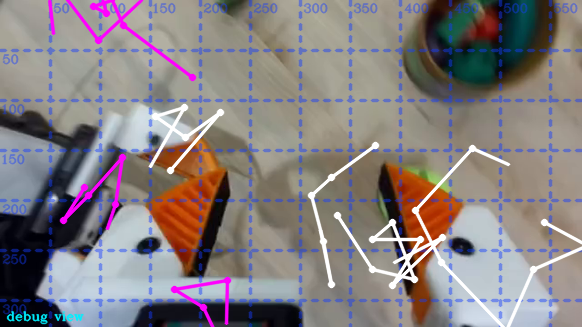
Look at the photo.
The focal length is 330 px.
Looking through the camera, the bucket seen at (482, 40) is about 36.3 cm away.
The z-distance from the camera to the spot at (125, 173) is 45.1 cm.
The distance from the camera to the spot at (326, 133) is 43.8 cm.
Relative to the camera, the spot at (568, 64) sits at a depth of 42.7 cm.
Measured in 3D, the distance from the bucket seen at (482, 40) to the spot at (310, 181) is 25.6 cm.
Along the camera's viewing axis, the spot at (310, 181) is 44.0 cm out.
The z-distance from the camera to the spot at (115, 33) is 44.7 cm.
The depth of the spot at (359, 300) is 43.9 cm.
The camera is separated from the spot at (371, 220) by 43.7 cm.
